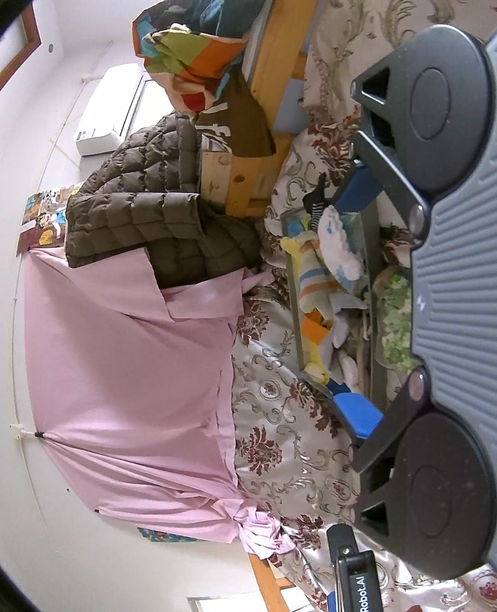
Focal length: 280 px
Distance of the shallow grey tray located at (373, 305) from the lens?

Close to 36.3cm.

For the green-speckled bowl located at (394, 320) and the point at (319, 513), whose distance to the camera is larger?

The point at (319, 513) is the more distant one.

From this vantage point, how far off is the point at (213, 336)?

The camera is 107.9cm from the point at (213, 336).

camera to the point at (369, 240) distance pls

35.4cm or so.

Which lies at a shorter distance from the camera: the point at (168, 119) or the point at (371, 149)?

Pretty sure it's the point at (371, 149).

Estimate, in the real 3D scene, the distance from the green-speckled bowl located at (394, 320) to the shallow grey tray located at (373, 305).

The distance is about 4.7cm.

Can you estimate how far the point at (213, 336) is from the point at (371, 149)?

It comes to 104.9cm.

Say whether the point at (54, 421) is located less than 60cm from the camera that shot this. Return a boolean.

false

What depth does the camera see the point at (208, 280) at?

It's 83.8cm away.

